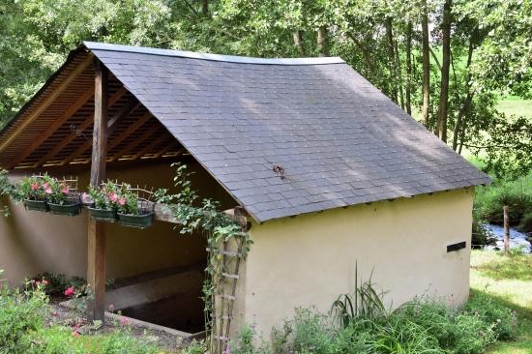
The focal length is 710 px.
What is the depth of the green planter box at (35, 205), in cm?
958.2
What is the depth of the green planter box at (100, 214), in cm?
875.8
